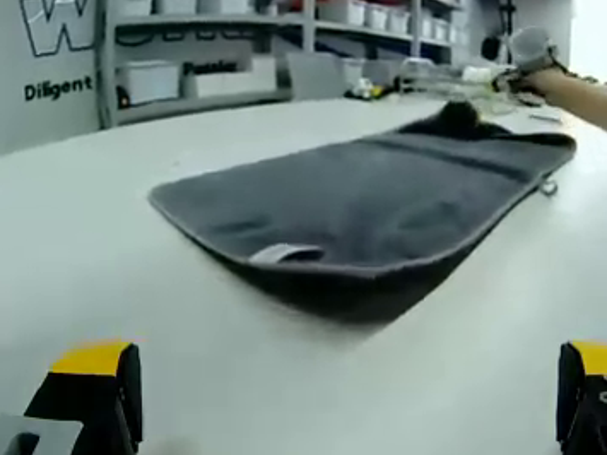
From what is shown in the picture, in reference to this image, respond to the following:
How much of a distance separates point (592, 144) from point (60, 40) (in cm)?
293.2

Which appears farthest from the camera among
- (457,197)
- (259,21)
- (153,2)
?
(259,21)

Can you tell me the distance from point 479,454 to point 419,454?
25 millimetres

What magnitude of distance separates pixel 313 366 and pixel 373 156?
0.41 m

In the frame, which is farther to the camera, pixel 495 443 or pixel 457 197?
pixel 457 197

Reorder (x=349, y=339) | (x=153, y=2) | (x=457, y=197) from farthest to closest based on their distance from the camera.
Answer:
(x=153, y=2) > (x=457, y=197) > (x=349, y=339)

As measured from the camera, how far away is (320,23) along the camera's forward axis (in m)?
2.62

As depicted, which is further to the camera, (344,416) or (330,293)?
(330,293)

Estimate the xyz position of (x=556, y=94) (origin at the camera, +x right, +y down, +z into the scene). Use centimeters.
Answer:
(38.7, -19.9, 43.2)

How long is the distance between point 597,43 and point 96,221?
21.452 ft

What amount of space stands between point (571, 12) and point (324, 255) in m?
6.62

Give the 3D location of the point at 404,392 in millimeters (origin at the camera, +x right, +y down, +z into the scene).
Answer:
(45, 79, 155)

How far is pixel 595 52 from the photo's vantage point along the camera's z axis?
3829 millimetres

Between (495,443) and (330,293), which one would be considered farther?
(330,293)

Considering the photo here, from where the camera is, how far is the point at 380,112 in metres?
1.05

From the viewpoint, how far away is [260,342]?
19.4cm

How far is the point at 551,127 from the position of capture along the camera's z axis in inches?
34.47

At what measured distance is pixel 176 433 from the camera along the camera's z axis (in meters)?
0.14

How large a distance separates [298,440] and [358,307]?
0.10 metres

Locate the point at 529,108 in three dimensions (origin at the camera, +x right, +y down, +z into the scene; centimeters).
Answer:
(100.3, -51.9, 133.3)

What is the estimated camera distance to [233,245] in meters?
0.28

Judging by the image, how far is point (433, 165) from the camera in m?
0.49

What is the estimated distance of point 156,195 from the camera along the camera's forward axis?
406 mm
